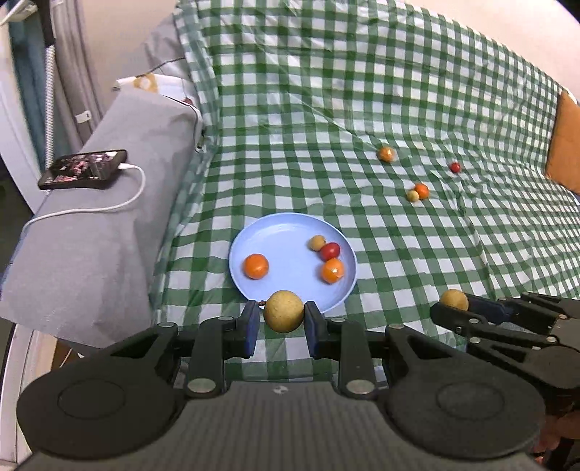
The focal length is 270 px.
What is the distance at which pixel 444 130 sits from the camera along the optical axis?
2.280 ft

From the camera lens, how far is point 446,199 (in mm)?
569

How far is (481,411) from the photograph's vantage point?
4.0cm

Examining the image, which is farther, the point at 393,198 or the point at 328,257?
the point at 393,198

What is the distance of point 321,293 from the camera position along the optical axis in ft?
1.31

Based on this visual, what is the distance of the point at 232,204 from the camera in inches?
19.76

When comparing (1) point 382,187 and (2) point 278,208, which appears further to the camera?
(1) point 382,187

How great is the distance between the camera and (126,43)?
0.64 metres

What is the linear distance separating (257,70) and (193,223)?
0.43 meters

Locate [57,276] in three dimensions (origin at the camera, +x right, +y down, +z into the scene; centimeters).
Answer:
(-25.0, 3.8, 21.9)

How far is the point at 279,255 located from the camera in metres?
0.44

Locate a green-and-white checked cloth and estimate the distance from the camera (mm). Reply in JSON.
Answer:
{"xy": [363, 91], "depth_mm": 641}

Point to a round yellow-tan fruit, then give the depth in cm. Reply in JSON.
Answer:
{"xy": [284, 311], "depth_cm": 14.0}

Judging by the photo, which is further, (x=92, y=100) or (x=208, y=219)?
(x=92, y=100)

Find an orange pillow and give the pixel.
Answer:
(566, 145)

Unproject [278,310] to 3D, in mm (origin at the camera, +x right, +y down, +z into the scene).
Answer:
(-3, 36, 141)

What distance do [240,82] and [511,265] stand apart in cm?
79.1

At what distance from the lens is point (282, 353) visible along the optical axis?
0.35 m

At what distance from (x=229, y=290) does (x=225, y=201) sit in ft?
0.63

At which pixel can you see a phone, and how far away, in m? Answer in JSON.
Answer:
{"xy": [83, 169], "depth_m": 0.304}

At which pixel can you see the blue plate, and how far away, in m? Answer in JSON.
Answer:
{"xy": [286, 232], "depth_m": 0.470}

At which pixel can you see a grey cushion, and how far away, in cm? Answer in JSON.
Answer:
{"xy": [109, 203], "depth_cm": 29.7}

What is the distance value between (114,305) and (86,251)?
7.2 centimetres
